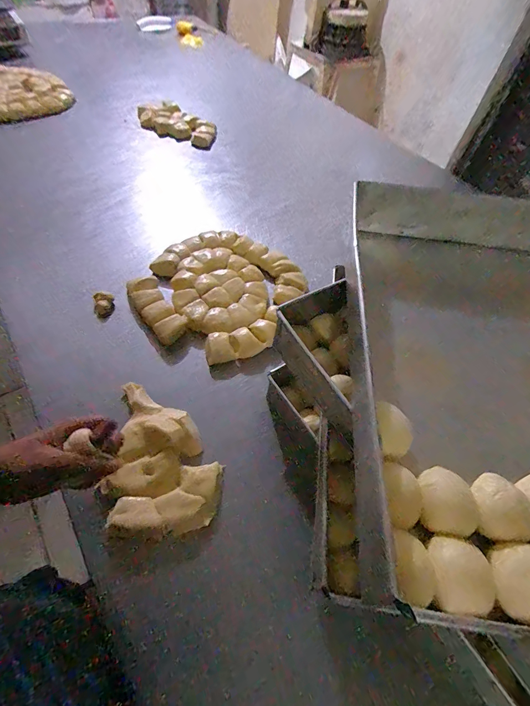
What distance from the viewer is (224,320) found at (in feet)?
1.873

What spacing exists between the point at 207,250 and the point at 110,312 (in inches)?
8.58

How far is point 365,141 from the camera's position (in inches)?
33.59

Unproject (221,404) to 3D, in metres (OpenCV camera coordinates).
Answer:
(-0.067, 0.078, 0.518)

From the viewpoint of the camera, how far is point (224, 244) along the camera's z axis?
680 mm

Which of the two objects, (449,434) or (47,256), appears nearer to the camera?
(449,434)

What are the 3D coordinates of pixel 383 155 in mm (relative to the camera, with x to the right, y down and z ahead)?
(307, -511, 878)

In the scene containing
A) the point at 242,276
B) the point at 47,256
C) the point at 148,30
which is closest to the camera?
the point at 242,276

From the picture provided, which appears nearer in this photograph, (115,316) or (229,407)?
(229,407)

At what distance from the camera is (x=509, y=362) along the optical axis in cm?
50.2

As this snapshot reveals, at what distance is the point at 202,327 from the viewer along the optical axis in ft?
1.830

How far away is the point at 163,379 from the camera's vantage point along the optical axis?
536 millimetres

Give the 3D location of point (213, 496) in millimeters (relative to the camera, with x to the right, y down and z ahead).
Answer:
(-63, 174, 410)

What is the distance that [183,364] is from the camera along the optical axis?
1.783 feet

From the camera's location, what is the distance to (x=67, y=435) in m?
0.324

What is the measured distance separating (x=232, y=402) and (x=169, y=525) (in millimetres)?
187

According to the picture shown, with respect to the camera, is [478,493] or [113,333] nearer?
[478,493]

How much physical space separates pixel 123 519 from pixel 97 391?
211 mm

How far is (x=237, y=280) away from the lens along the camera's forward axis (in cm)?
62.4

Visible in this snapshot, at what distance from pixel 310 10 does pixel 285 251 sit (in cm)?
229.3

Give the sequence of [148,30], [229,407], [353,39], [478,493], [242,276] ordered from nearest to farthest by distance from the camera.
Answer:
[478,493] → [229,407] → [242,276] → [148,30] → [353,39]

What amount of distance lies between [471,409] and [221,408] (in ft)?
1.282

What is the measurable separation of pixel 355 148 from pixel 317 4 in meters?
1.980
